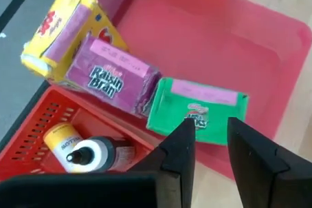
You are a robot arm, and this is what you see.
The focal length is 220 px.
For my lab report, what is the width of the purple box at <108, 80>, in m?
~0.043 m.
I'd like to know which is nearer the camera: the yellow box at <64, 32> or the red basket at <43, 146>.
The yellow box.
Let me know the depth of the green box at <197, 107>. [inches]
~6.9 in.
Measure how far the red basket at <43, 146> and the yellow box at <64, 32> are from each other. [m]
~0.167 m.
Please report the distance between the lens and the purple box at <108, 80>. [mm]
~181 mm.
